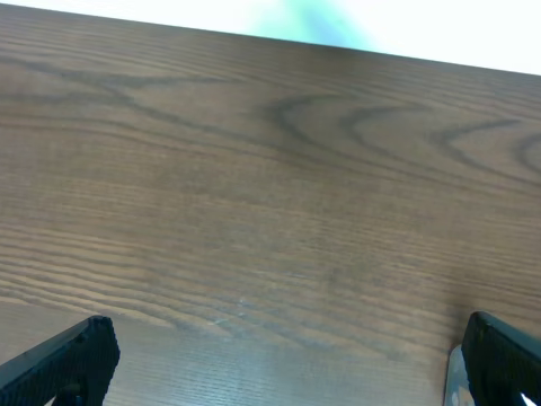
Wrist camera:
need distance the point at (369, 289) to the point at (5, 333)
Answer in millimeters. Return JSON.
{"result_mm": 387}

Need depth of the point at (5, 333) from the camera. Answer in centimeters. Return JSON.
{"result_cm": 38.9}

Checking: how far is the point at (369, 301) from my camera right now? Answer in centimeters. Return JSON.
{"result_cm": 38.7}

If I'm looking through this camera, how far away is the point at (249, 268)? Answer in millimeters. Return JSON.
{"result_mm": 397}

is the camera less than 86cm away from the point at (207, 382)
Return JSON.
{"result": true}

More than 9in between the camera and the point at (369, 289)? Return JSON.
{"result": true}

